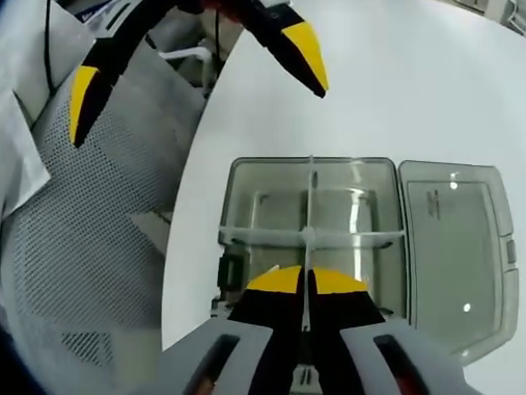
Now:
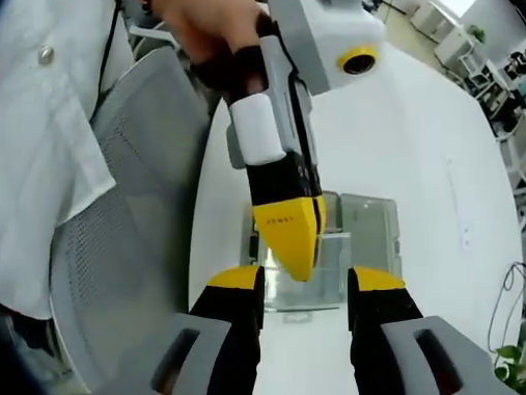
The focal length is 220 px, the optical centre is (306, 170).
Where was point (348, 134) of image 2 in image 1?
[402, 84]
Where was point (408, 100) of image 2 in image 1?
[471, 44]
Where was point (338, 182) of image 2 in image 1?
[399, 151]
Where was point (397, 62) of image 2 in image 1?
[445, 12]
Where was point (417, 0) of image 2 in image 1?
out of view
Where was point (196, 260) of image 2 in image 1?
[170, 286]
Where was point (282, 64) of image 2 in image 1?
moved
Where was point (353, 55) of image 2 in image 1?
moved
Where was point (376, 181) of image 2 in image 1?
[460, 144]
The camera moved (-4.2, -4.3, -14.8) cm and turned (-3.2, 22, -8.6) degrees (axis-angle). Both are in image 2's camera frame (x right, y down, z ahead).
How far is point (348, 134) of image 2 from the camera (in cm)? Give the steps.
In image 1: (402, 84)
Lens distortion: too large to triangulate
Depth ≈ 41.9 cm
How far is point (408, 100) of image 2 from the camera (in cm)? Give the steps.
In image 1: (471, 44)
Lens distortion: too large to triangulate
Depth ≈ 56.3 cm
